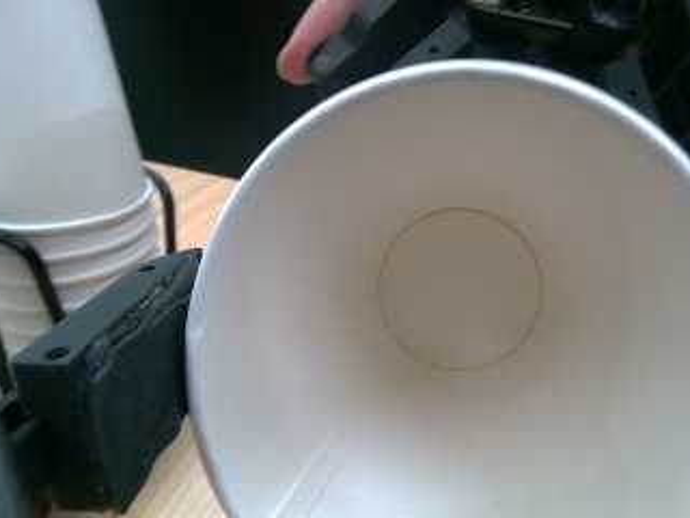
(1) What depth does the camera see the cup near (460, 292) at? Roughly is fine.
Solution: 11 cm
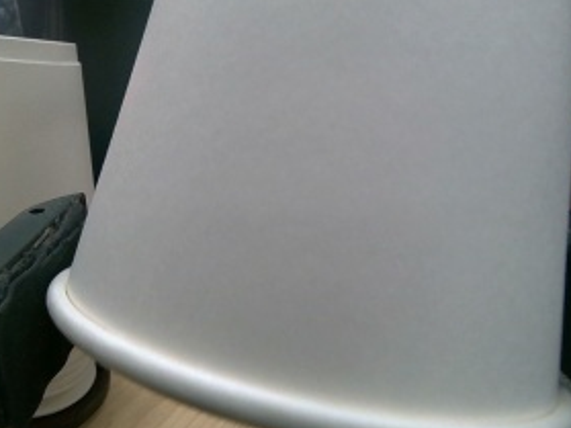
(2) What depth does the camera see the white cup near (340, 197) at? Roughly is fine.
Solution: 6 cm
